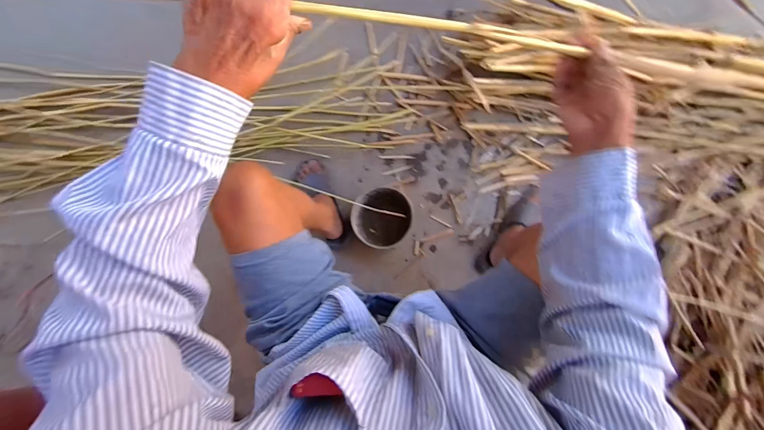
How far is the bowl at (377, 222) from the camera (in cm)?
89.5
